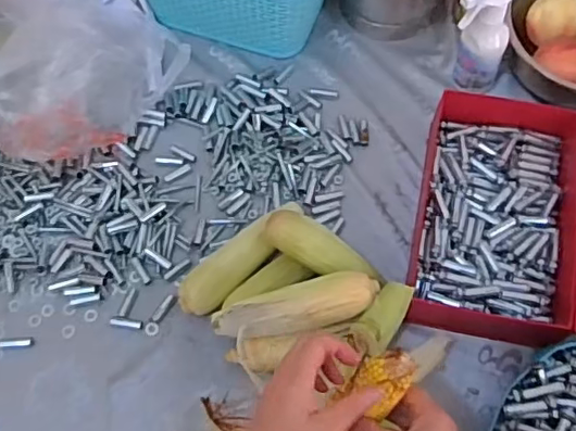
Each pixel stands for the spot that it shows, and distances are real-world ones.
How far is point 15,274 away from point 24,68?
26.7cm

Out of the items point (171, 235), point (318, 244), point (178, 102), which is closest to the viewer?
point (318, 244)

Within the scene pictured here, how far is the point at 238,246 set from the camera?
74.2 centimetres

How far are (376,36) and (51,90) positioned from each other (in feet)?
1.589

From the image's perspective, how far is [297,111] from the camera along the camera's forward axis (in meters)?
0.879

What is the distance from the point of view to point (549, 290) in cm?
74.7

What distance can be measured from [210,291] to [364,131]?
325 millimetres

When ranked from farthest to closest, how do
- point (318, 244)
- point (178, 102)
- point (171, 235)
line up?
point (178, 102)
point (171, 235)
point (318, 244)

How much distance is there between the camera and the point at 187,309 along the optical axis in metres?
0.731

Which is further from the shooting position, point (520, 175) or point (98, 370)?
point (520, 175)

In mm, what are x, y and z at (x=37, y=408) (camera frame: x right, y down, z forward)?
(-296, 228, 699)

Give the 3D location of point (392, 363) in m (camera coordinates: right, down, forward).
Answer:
(0.084, 0.119, 0.487)

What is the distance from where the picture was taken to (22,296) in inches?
29.95

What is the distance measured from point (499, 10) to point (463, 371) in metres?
0.448

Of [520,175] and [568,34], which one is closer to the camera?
[520,175]

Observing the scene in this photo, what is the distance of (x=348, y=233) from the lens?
0.807 m

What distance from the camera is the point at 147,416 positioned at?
2.282 ft

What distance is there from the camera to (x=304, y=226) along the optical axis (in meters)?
0.708

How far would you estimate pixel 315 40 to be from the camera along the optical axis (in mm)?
949

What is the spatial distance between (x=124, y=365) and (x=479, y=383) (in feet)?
1.413

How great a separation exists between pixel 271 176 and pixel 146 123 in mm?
199

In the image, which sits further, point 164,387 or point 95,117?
point 95,117

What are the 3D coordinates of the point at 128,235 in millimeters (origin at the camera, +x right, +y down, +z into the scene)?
(-208, 26, 794)
